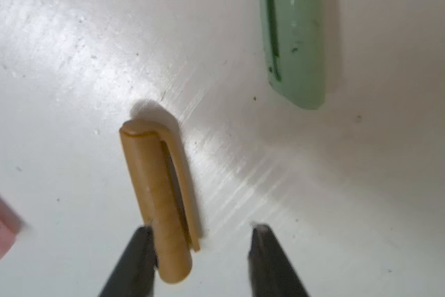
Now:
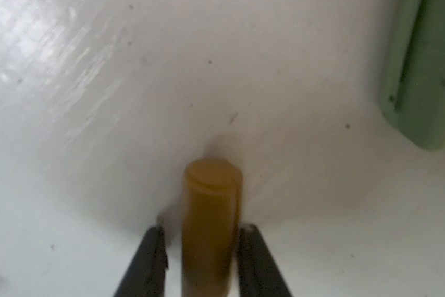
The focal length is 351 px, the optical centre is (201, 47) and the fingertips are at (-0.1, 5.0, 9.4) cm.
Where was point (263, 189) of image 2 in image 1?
[201, 152]
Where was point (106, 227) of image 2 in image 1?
[91, 184]
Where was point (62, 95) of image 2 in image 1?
[49, 85]
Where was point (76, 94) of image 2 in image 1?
[57, 83]
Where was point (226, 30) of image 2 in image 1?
[144, 30]
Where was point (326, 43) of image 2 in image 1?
[217, 32]
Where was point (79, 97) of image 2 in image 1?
[60, 86]
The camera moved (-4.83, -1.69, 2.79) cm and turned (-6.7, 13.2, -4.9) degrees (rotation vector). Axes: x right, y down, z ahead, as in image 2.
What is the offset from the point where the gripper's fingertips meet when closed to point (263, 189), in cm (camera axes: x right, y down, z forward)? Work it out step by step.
Match in image 1: (201, 152)
Lens distortion: small
Corrected for the turn = (201, 152) rotated by (6.7, -13.2, 4.9) degrees = (112, 107)
Disparity in x = 112 - 263 = -151 px
Pixels from centre = 112 - 201 = -89 px
Depth = (focal length * move right - pixels from centre * move ahead) / disparity = (351 * (-4.83) - (-89) * 2.79) / (-151) = (-1695.33 - (-248.31)) / (-151) = -1447.02 / (-151) = 9.6 cm
Right of the camera ~ 1.7 cm
Down from the camera ~ 3.7 cm
Offset = (right, down, depth) - fingertips = (1.7, 3.7, 9.6) - (-0.1, 5.0, 9.4) = (1.8, -1.3, 0.2) cm
Is that point where the fingertips would close? maybe
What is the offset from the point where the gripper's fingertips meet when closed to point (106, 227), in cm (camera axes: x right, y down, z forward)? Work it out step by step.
Match in image 1: (91, 184)
Lens distortion: small
Corrected for the turn = (91, 184) rotated by (6.7, -13.2, 4.9) degrees = (-11, 137)
Disparity in x = -11 - 106 = -117 px
Pixels from centre = -11 - 201 = -212 px
Depth = (focal length * move right - pixels from centre * move ahead) / disparity = (351 * (-4.83) - (-212) * 2.79) / (-117) = (-1695.33 - (-591.48)) / (-117) = -1103.85 / (-117) = 9.4 cm
Right of the camera ~ -2.6 cm
Down from the camera ~ 4.6 cm
Offset = (right, down, depth) - fingertips = (-2.6, 4.6, 9.4) - (-0.1, 5.0, 9.4) = (-2.5, -0.4, 0.0) cm
Is that point where the fingertips would close? maybe
